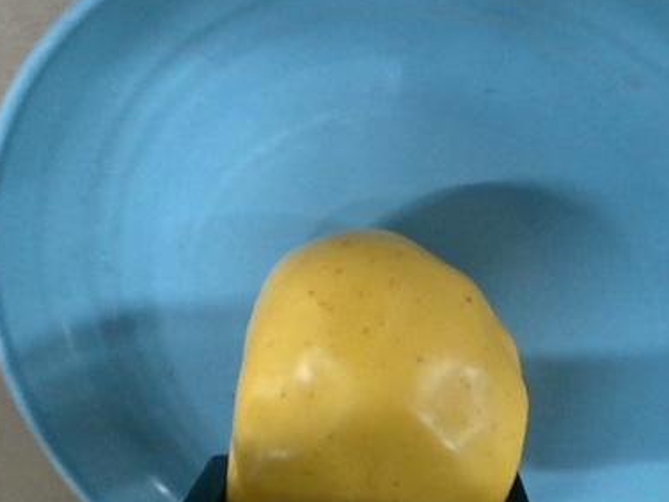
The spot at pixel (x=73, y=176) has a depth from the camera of 16 cm.
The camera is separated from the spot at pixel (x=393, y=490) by 12 cm.
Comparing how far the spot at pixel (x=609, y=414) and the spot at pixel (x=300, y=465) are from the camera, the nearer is the spot at pixel (x=300, y=465).
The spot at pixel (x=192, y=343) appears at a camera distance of 18 cm.
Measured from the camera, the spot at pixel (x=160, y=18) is 13 cm away.
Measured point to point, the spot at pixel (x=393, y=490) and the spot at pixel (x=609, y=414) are 6 cm apart.
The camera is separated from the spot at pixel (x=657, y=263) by 13 cm.
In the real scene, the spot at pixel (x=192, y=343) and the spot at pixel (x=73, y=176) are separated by 5 cm, point to point.
